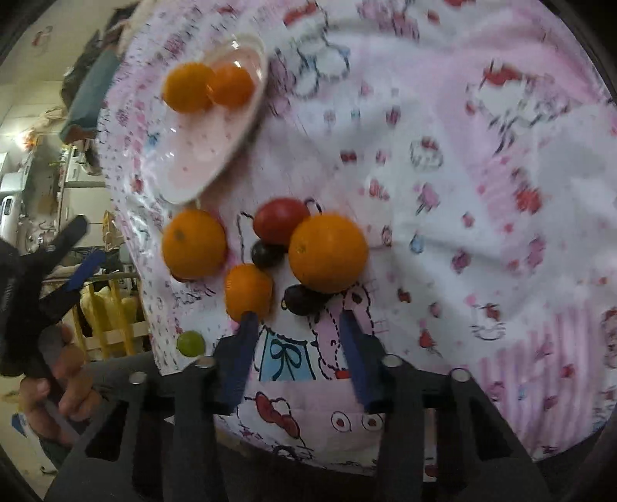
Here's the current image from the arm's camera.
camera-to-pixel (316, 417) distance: 0.137 meters.
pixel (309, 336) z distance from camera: 0.147 meters.
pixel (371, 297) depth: 0.123 meters.
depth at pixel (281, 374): 0.157 meters.
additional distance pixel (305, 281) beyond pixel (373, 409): 0.063 meters.
